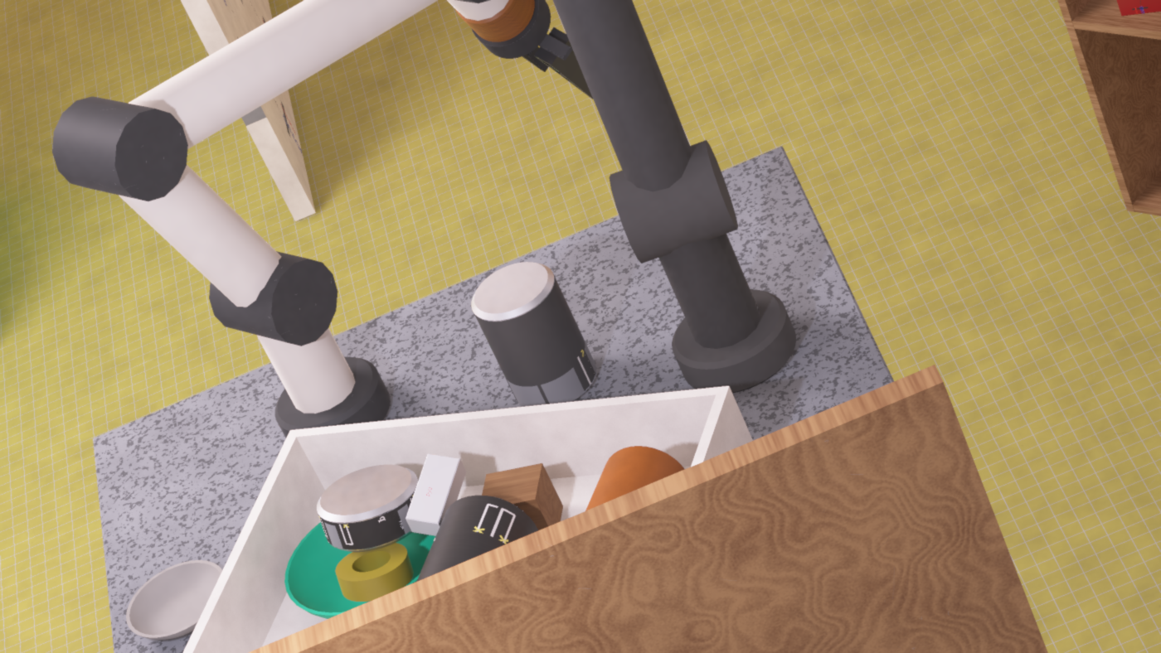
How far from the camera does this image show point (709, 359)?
8.694ft

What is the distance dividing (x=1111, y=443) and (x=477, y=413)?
140.5 centimetres

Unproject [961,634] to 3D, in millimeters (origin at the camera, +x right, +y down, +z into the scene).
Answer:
(251, 203, 2137)

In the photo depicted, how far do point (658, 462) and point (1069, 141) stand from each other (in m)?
1.974

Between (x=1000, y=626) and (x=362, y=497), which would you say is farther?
(x=362, y=497)

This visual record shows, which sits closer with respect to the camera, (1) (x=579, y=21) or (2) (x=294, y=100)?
(1) (x=579, y=21)

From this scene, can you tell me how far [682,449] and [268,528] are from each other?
1.141 ft

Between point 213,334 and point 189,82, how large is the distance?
2.149m

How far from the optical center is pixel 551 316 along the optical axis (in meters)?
2.685

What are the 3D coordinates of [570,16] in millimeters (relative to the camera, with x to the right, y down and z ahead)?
(-7, -241, 2510)

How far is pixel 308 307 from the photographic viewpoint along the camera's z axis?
2.729 meters

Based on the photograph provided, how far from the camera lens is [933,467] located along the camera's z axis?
2.058 m

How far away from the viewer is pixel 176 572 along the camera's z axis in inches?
107.11

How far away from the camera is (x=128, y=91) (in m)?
5.419

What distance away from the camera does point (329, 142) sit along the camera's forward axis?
5.052 m

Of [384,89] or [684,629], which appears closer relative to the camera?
[684,629]

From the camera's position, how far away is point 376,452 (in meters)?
2.691
